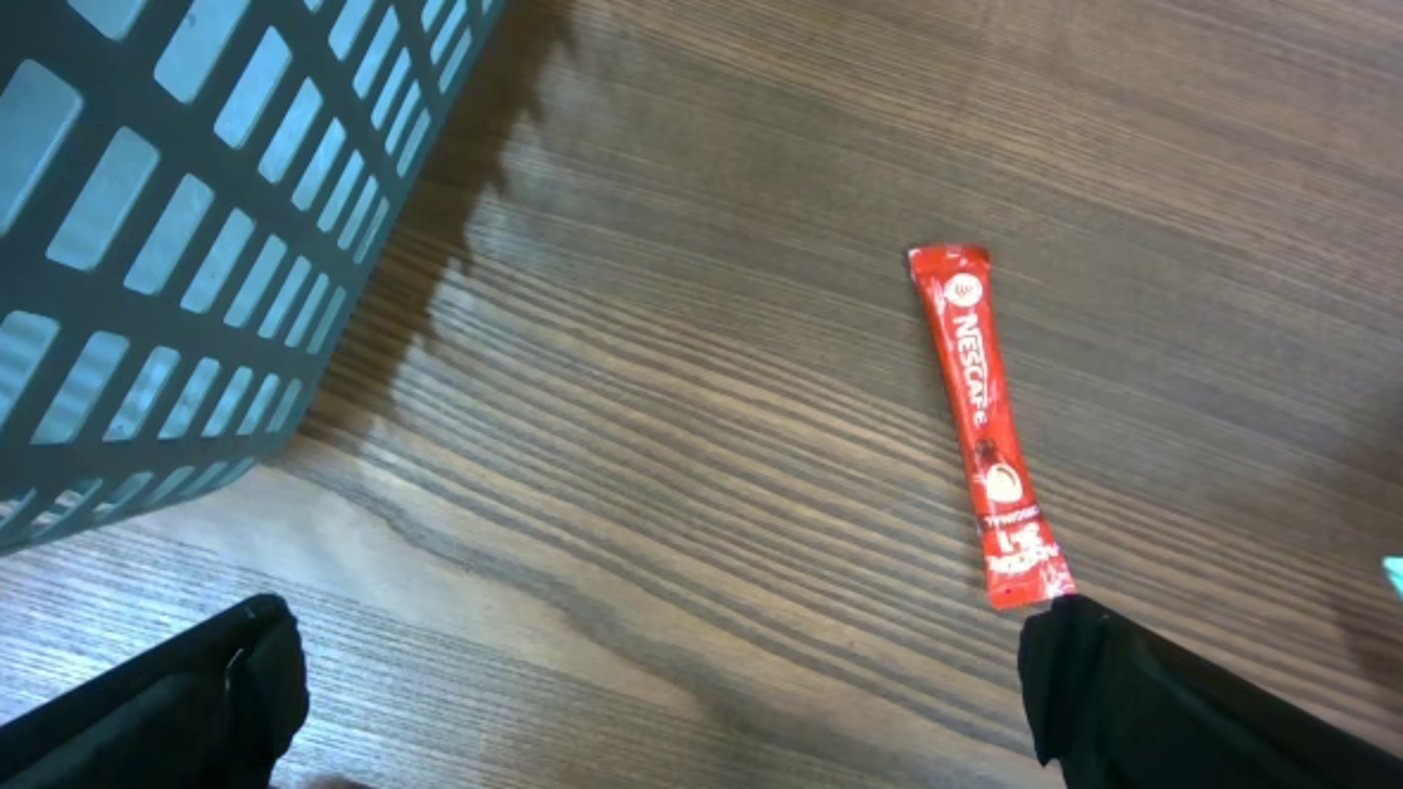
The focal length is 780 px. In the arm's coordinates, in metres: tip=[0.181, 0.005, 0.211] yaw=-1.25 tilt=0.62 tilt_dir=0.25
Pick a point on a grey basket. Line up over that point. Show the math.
Grey basket: pixel (184, 86)
Where the gripper would land: (644, 531)
Gap right in the picture ≈ -0.093 m
Gap up in the picture ≈ 0.094 m
Picture right, in the arm's axes = (cos(yaw), sin(yaw)) = (cos(-1.25), sin(-1.25)) = (0.315, -0.949)
Picture up, in the arm's axes = (-sin(yaw), cos(yaw)) = (0.949, 0.315)
Move = gap right · picture right + gap up · picture up = -0.093 · (0.315, -0.949) + 0.094 · (0.949, 0.315) = (0.060, 0.118) m
New position = tip + move = (0.181, 0.005) + (0.060, 0.118) = (0.241, 0.123) m
Distance to move = √(0.060² + 0.118²) = 0.132 m
Lined up before moving (within 0.02 m)? 0.132 ≥ 0.02, so no
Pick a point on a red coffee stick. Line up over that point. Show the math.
Red coffee stick: pixel (1030, 576)
Where the gripper would land: (644, 531)
Gap right in the picture ≈ 0.159 m
Gap up in the picture ≈ -0.017 m
Picture right, in the arm's axes = (cos(yaw), sin(yaw)) = (cos(-1.25), sin(-1.25)) = (0.315, -0.949)
Picture up, in the arm's axes = (-sin(yaw), cos(yaw)) = (0.949, 0.315)
Move = gap right · picture right + gap up · picture up = 0.159 · (0.315, -0.949) + (-0.017) · (0.949, 0.315) = (0.034, -0.156) m
New position = tip + move = (0.181, 0.005) + (0.034, -0.156) = (0.215, -0.151) m
Distance to move = √(0.034² + (-0.156)²) = 0.160 m
Lined up before moving (within 0.02 m)? 0.160 ≥ 0.02, so no
